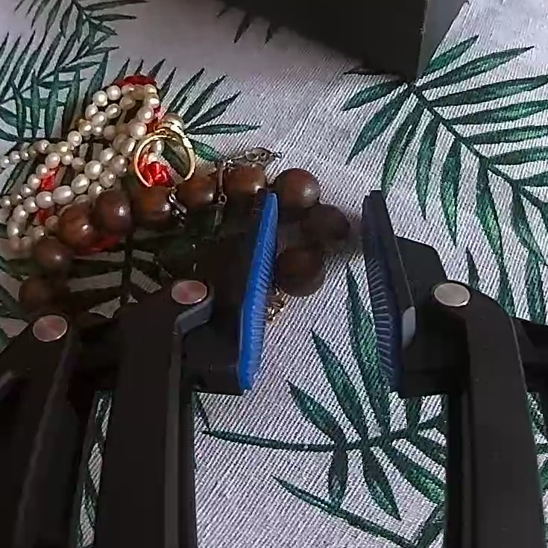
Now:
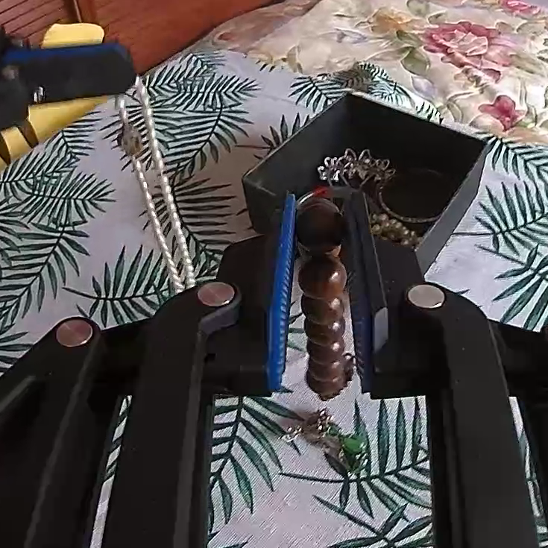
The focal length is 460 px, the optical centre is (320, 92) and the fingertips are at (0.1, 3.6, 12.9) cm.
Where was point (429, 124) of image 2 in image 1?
out of view
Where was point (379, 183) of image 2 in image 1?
out of view
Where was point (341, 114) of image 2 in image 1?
out of view
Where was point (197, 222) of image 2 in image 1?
out of view
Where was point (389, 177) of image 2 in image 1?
out of view
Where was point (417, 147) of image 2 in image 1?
out of view
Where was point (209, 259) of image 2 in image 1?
[94, 31]
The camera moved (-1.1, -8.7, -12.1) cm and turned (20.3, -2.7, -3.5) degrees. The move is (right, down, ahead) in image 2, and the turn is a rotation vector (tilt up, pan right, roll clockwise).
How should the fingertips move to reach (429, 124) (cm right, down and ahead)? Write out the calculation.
In image 1: out of view, so can't triangulate
Estimated depth ≈ 33.9 cm
Right of the camera ≈ 8.2 cm
Down from the camera ≈ 2.4 cm
From the fingertips = (right, down, depth) - fingertips = (8.2, 2.4, 33.9) - (0.1, 3.6, 12.9) = (8.1, -1.2, 21.0) cm
If I closed now, would that point be between the fingertips? no
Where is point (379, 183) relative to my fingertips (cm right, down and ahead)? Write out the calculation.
In image 1: out of view, so can't triangulate
Estimated depth ≈ 35.0 cm
Right of the camera = (x - centre x) * depth / focal length = (379 - 320) * 35.0 / 460 = 4.5 cm
Down from the camera = (y - centre y) * depth / focal length = (183 - 92) * 35.0 / 460 = 6.9 cm
From the fingertips = (right, down, depth) - fingertips = (4.5, 6.9, 35.0) - (0.1, 3.6, 12.9) = (4.4, 3.3, 22.1) cm
If I closed now, would that point be between the fingertips? no
